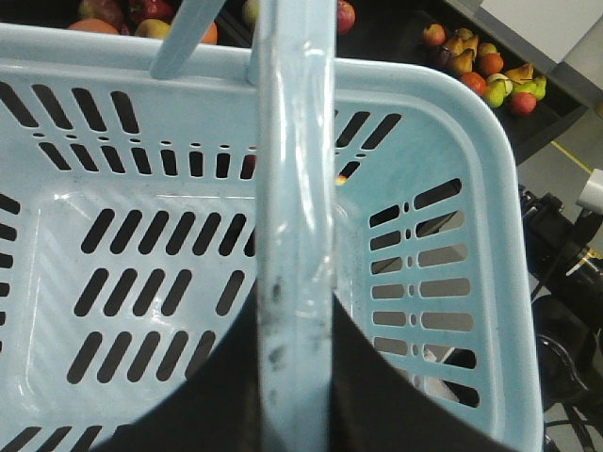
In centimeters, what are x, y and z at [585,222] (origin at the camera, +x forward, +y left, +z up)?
(41.3, -26.0, -1.3)

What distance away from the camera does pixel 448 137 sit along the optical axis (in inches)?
8.84

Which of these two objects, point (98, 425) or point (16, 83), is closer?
point (16, 83)

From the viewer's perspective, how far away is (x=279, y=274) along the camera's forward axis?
0.264 feet

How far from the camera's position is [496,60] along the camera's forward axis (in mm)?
1486

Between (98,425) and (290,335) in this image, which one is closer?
(290,335)

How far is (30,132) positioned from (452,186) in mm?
232

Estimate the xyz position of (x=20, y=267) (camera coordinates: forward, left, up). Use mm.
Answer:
(297, 171, -38)

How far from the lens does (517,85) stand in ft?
4.648

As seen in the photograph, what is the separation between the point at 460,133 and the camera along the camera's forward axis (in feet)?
0.722

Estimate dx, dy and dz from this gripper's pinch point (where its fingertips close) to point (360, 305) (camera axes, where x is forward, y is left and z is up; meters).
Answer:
(0.203, -0.048, -0.038)

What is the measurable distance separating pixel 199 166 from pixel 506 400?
8.18 inches

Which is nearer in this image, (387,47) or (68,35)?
(68,35)

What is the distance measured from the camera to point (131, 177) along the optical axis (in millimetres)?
313

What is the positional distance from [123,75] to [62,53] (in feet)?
0.080

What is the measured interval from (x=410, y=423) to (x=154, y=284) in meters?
0.278

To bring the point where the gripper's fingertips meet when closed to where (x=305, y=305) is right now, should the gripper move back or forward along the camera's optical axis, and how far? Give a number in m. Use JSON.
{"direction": "back", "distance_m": 0.043}

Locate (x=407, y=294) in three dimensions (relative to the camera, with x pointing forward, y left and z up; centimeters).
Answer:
(27.4, -6.9, -5.1)

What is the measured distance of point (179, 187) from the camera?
0.325 m

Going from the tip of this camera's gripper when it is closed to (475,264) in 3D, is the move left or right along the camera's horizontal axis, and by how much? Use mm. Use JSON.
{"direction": "right", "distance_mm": 86}

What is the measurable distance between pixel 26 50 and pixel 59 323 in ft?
0.595

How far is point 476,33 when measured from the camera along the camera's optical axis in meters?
1.612

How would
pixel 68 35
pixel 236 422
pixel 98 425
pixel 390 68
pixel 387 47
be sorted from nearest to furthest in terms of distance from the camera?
pixel 236 422 → pixel 68 35 → pixel 390 68 → pixel 98 425 → pixel 387 47

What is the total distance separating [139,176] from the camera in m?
0.311

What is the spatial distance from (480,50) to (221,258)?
1474mm

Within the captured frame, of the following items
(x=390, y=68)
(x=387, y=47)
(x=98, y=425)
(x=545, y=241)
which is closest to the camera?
(x=390, y=68)

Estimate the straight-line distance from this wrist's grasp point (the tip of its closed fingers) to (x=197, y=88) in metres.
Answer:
0.127
